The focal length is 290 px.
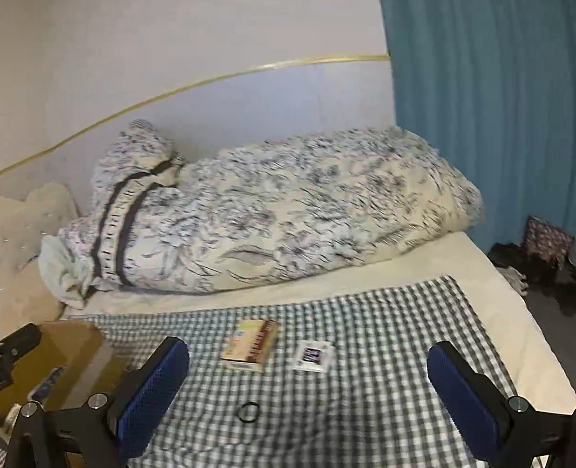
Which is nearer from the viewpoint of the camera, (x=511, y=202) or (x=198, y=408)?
(x=198, y=408)

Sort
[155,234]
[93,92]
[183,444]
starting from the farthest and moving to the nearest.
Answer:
1. [93,92]
2. [155,234]
3. [183,444]

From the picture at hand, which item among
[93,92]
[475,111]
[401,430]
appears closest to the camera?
[401,430]

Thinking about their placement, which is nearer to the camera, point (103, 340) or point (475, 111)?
point (103, 340)

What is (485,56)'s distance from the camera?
0.974 metres

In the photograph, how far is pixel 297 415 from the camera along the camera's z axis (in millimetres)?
360

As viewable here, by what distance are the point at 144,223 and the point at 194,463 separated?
1.873 ft

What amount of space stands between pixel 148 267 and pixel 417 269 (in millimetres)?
643

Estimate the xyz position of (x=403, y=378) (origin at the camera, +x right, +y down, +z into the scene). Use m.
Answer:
(0.173, 0.217, 0.371)

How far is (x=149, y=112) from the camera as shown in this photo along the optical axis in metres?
1.274

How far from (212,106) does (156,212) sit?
0.767m

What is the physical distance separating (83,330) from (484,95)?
5.718 feet

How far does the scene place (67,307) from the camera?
2.390 ft

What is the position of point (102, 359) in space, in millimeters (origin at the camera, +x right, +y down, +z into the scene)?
(-330, 209, 391)

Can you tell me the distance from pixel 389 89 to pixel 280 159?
69.4 centimetres

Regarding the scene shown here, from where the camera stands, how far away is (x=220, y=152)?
37.67 inches

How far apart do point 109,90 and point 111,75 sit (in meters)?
0.088

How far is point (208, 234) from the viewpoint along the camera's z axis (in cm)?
66.9

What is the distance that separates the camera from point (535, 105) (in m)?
1.031

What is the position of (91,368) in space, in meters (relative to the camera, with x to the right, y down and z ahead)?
(-0.333, 0.212, 0.356)

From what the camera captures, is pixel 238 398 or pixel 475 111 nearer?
pixel 238 398

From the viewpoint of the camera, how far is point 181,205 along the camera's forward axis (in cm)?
72.1

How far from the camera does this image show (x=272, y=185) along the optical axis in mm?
810
